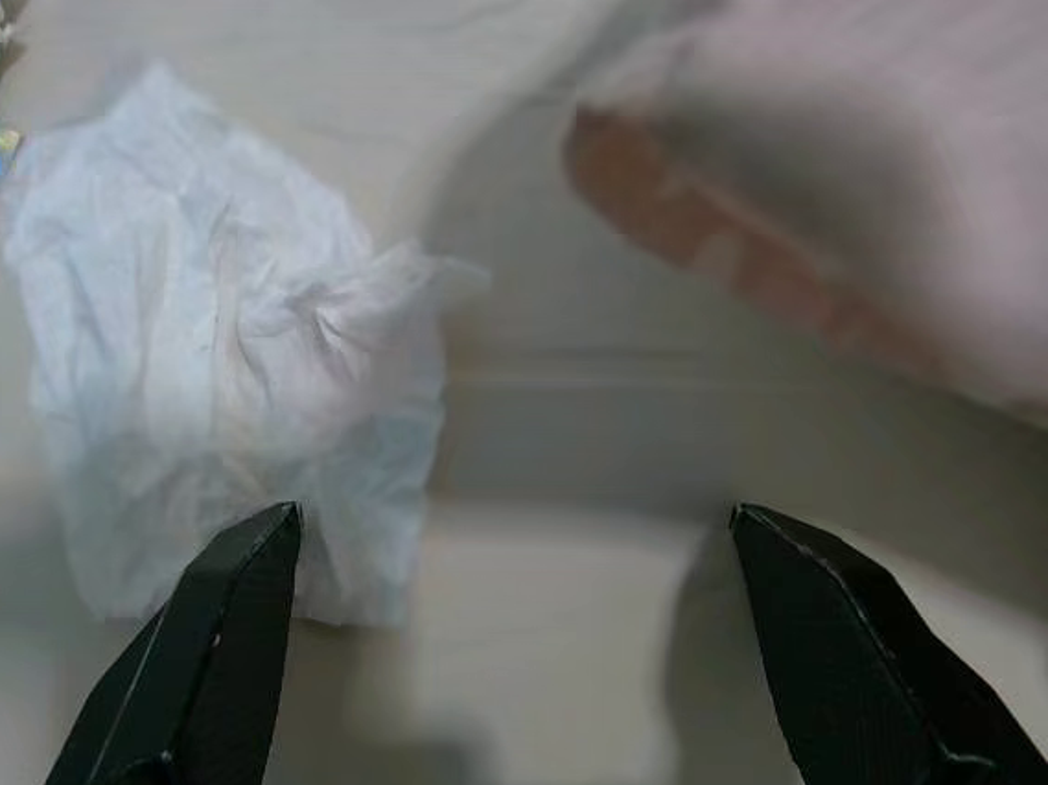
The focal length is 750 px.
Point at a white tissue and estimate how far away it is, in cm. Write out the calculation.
Pixel: (240, 362)
Edge pixels: (34, 339), (441, 352)
Span in the image = √((441 − 34)² + (352 − 339)²) = 407 px
True span ≈ 6.6 cm
Distance from the camera = focal length × true span / span in the image = 750 × 6.6 / 407 = 12.2 cm
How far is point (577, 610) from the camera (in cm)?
10.7
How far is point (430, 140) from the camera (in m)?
0.132
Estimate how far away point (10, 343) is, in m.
0.121
